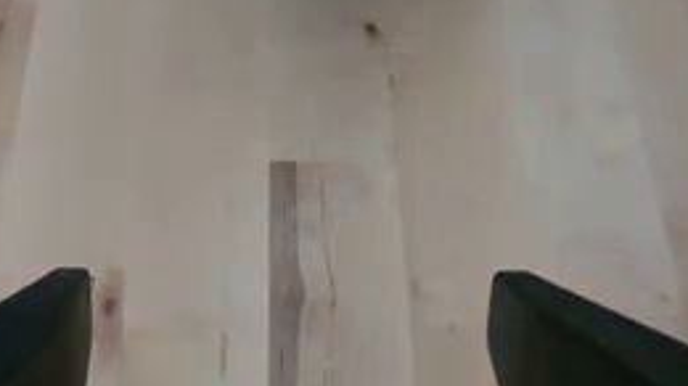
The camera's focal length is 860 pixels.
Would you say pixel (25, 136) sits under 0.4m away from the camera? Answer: yep
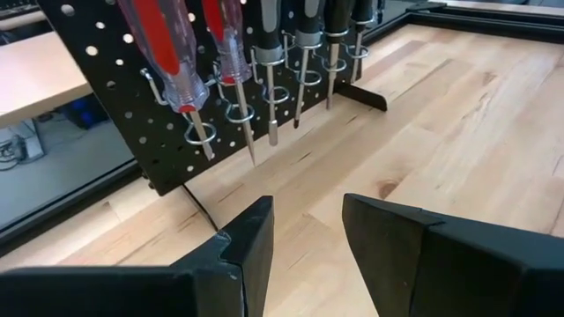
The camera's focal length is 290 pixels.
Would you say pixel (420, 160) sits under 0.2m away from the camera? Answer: nope
